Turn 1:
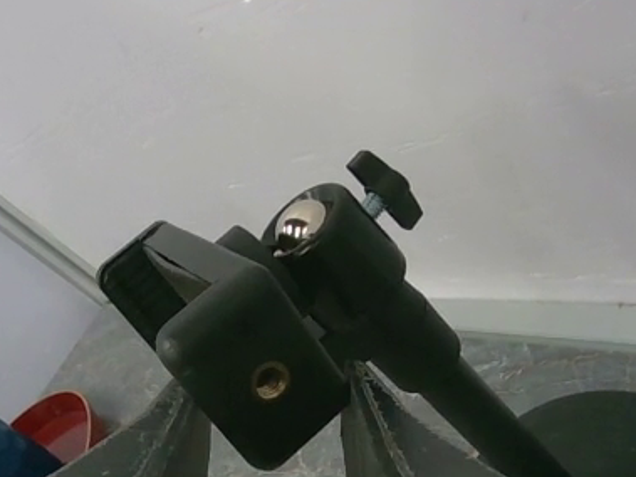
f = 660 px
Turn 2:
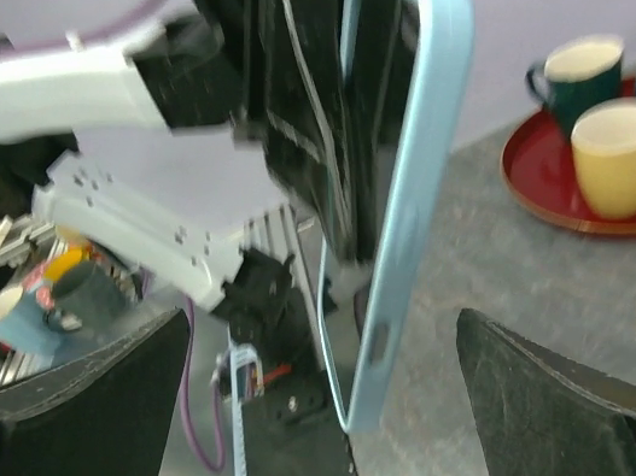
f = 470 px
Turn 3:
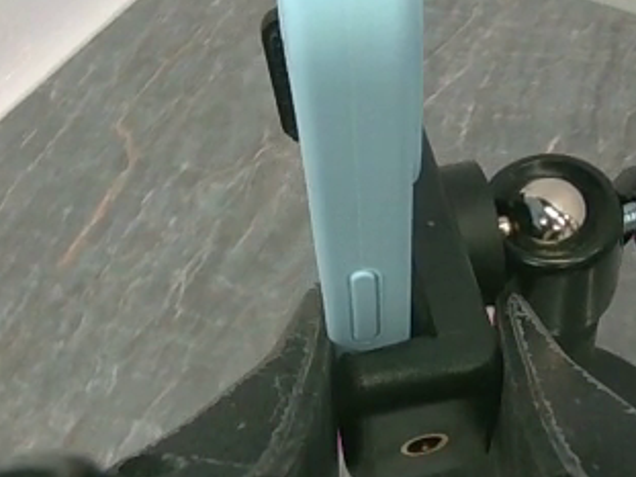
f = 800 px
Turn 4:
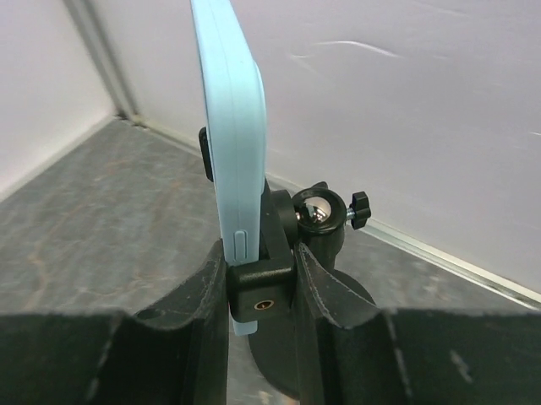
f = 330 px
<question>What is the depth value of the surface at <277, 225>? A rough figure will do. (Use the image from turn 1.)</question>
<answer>around 158 millimeters</answer>
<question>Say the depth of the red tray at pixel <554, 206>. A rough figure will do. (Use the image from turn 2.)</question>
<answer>around 568 millimeters</answer>
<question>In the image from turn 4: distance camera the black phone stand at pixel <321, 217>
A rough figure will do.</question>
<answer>around 166 millimeters</answer>
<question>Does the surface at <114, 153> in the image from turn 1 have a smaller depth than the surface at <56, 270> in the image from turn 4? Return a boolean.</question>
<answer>false</answer>
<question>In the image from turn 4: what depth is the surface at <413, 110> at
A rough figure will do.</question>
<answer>around 274 millimeters</answer>
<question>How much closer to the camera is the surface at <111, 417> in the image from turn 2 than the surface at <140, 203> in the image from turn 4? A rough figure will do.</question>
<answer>291 millimeters</answer>
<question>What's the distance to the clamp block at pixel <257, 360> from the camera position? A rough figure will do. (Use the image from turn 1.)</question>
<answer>around 115 millimeters</answer>
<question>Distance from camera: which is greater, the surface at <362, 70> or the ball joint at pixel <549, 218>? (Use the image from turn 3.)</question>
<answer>the ball joint at pixel <549, 218></answer>
